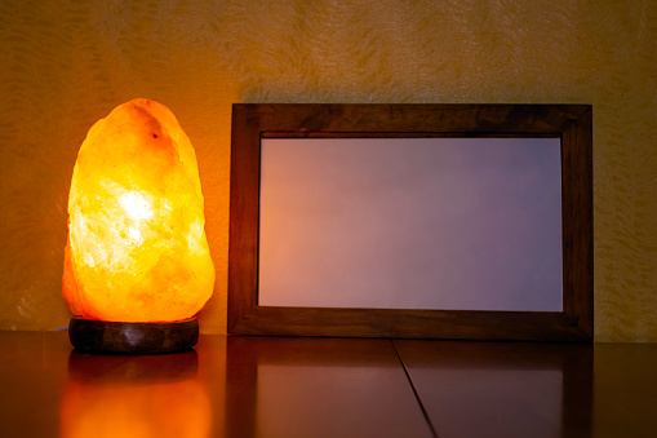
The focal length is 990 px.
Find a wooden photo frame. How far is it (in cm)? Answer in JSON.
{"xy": [404, 129], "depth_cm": 94.2}
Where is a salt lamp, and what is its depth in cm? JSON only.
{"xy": [136, 235], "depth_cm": 79.9}
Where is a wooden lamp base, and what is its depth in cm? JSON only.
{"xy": [133, 336], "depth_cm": 80.0}
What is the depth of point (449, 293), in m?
0.93
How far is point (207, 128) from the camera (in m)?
0.97
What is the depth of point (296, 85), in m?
0.97
